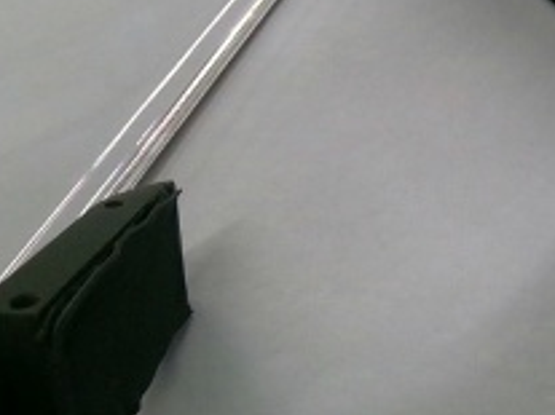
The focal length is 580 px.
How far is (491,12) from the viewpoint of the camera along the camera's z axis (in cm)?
12.1

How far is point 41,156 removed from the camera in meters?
0.123

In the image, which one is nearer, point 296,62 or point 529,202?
point 529,202

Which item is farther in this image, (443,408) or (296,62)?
(296,62)

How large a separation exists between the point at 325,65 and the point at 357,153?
2.3cm

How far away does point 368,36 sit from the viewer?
123mm

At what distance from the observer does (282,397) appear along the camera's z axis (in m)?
0.096

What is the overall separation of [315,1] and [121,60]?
4.4 cm

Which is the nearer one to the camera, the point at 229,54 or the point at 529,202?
the point at 529,202

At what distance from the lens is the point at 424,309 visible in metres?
0.097

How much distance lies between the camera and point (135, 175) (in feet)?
0.383

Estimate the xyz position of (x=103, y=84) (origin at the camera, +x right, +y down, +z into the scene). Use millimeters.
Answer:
(-36, -26, 128)

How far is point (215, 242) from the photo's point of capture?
109 mm

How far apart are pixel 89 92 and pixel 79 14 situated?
2.2 centimetres

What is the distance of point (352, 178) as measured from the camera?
110mm

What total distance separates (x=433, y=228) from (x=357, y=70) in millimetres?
38

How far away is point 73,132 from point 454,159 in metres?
0.076

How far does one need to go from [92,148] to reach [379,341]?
0.222 feet

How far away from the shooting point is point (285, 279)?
10.4 centimetres

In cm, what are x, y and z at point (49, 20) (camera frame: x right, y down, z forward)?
(-5.0, -4.2, 13.8)

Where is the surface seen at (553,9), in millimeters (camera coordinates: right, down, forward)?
(61, -44, 119)
